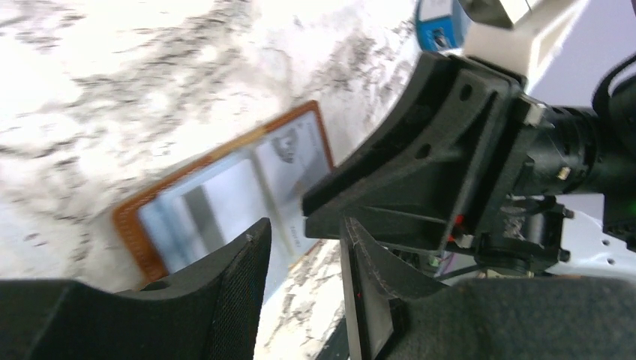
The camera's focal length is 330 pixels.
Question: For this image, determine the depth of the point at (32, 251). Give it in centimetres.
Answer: 12.5 centimetres

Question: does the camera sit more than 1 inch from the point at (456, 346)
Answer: Yes

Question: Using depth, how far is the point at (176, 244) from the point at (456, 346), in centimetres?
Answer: 14.5 centimetres

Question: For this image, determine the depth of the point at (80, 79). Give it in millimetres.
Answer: 132 millimetres

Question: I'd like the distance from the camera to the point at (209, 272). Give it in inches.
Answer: 3.3 inches

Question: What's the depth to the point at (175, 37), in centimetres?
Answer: 16.1 centimetres

